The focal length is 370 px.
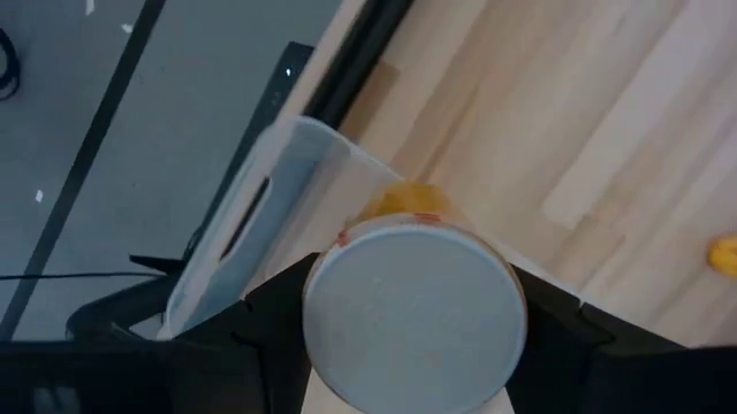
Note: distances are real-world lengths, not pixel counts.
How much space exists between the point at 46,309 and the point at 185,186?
776 mm

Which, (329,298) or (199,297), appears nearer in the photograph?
(329,298)

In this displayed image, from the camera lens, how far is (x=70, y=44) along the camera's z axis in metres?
1.260

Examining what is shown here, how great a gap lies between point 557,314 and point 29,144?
1813 mm

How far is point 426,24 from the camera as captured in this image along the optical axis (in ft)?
0.725

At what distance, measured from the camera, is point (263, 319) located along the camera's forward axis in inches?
2.65

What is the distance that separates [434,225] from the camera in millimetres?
68

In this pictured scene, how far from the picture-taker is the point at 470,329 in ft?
0.233

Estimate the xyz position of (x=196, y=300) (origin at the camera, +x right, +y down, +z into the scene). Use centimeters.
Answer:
(-8.8, 4.6, 18.7)

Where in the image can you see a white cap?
(415, 311)

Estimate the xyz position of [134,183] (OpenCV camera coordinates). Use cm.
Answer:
(-80.2, -9.2, 125.1)

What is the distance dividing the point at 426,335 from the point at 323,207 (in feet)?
0.598

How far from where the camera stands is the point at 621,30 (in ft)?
0.659

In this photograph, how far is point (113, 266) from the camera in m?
1.295

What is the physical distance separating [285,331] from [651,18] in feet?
0.800

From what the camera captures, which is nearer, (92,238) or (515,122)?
(515,122)

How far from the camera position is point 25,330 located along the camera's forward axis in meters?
1.404

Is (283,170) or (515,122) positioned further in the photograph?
(515,122)
